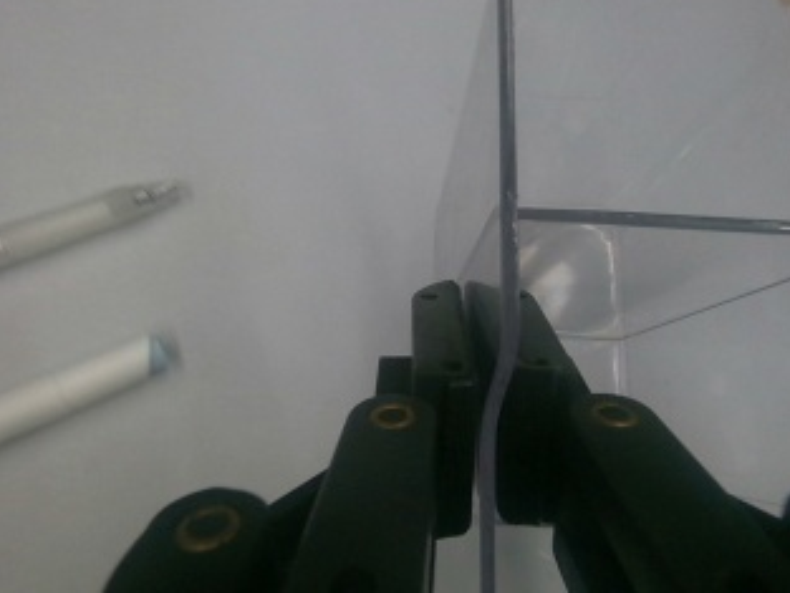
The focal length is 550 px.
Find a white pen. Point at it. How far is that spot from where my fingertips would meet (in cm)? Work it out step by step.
Where the fingertips would meet: at (452, 322), depth ≈ 11.2 cm
White pen: at (8, 415), depth ≈ 15.2 cm
Forward = object depth − fingertip depth = 15.2 − 11.2 = 4.0 cm
Right of the fingertips ≈ -12.1 cm
Down from the fingertips ≈ 2.8 cm
Distance = √(forward² + right² + down²) = √(4.0² + (-12.1)² + 2.8²) = 13.0 cm
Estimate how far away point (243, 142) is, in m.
0.203
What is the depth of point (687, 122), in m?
0.259
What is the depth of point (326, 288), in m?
0.194
